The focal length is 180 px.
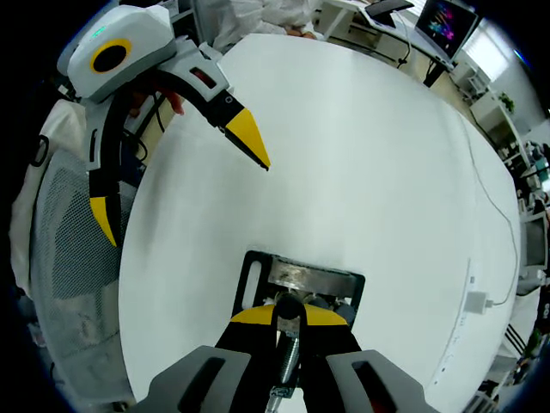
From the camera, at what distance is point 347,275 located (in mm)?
152

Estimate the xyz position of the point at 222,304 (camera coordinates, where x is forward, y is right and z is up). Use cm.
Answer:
(17.9, -6.8, -9.5)

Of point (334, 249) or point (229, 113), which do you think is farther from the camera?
point (334, 249)

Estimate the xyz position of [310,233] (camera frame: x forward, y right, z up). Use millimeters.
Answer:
(199, 30, -16)

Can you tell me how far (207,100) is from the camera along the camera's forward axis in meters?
0.10

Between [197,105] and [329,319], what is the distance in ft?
0.51

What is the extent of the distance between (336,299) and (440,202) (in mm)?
248

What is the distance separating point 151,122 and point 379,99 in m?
1.57

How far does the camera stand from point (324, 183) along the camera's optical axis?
0.691ft

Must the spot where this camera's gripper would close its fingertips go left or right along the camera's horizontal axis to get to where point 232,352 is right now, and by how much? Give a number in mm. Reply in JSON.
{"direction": "left", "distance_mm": 23}

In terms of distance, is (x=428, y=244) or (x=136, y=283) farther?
(x=428, y=244)

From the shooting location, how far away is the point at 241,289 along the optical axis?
180mm

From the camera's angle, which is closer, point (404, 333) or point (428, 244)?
point (404, 333)

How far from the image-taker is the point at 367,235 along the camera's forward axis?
20.2 centimetres

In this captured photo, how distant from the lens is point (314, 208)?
20.4cm

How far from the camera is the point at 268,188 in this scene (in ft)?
0.68

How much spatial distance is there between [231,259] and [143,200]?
0.499ft

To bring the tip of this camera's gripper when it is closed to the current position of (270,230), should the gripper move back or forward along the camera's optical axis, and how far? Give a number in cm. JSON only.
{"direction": "forward", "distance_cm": 7.2}

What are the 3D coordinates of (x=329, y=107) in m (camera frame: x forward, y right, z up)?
(0.236, 0.070, 0.169)

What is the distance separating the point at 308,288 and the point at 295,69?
0.35 metres

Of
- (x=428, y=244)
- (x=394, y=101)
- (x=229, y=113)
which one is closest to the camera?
(x=229, y=113)

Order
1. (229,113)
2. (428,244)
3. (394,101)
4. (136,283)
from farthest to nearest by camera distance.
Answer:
(394,101) → (428,244) → (136,283) → (229,113)

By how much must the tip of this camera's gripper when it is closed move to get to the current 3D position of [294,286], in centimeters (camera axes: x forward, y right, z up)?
(1.9, 0.5, 0.6)

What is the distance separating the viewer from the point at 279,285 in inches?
5.75

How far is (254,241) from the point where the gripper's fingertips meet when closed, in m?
0.09

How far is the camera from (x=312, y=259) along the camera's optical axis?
0.19m

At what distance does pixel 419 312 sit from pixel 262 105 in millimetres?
385
